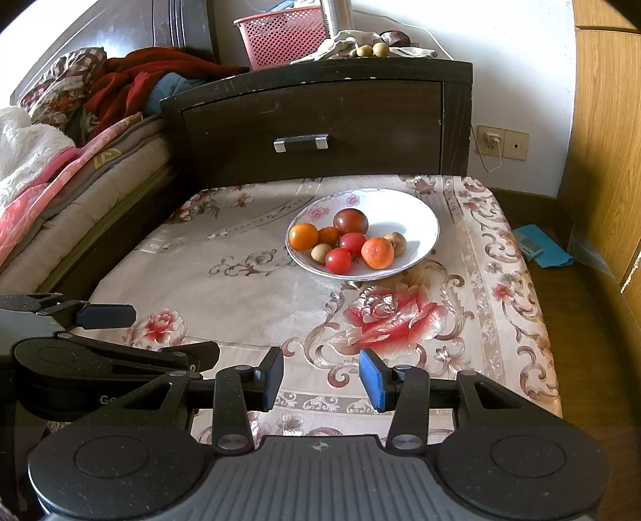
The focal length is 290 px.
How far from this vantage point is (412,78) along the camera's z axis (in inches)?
13.68

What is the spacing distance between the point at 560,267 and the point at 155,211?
1.04 m

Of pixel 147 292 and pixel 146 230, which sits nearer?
pixel 147 292

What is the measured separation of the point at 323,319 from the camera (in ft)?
0.99

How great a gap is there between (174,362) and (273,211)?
14.82 inches

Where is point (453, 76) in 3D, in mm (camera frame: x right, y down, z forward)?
(194, -303, 327)

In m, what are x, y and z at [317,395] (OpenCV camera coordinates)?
(-0.003, 0.096, 0.241)

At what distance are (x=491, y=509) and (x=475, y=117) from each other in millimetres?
908

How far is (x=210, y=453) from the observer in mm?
52

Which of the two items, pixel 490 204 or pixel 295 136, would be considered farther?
pixel 295 136

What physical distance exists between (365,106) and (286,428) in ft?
1.45

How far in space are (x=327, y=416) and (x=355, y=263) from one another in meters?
0.17

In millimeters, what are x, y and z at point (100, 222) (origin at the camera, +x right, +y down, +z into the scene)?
(-372, -102, 392)

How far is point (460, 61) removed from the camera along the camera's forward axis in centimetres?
30.7

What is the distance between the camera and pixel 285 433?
0.22 metres

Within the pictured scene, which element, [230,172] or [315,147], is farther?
[230,172]

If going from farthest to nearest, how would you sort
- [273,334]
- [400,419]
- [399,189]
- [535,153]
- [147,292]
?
[535,153], [399,189], [147,292], [273,334], [400,419]

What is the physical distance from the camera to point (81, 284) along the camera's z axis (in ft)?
1.15

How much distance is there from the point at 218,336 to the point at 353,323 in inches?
5.71

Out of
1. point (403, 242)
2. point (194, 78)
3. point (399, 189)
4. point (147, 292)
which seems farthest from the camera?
point (194, 78)

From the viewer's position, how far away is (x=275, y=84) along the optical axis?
0.39 m

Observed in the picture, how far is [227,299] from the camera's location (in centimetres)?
34.4

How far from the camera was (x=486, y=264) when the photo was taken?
311mm
